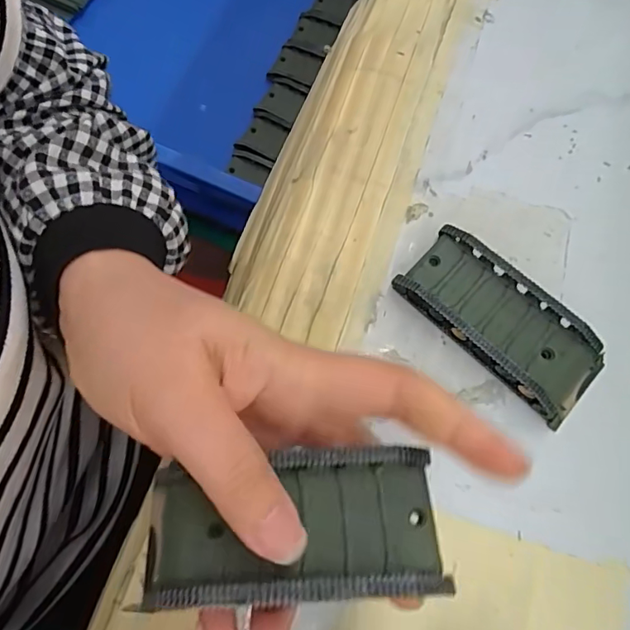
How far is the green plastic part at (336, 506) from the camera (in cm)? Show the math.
Endpoints: (126, 607), (454, 584)
Physical size ≈ 10.7 cm
Apparent size = √((454 − 126)² + (607 − 584)²) = 329 px
Focal length ≈ 510 px
Depth = focal length × physical size ÷ apparent size = 510 × 10.7 ÷ 329 = 16.6 cm
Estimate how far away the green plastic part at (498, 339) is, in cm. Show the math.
Endpoints: (428, 250), (586, 391)
Physical size ≈ 10.1 cm
Apparent size = √((586 − 428)² + (391 − 250)²) = 212 px
Depth = focal length × physical size ÷ apparent size = 510 × 10.1 ÷ 212 = 24.3 cm
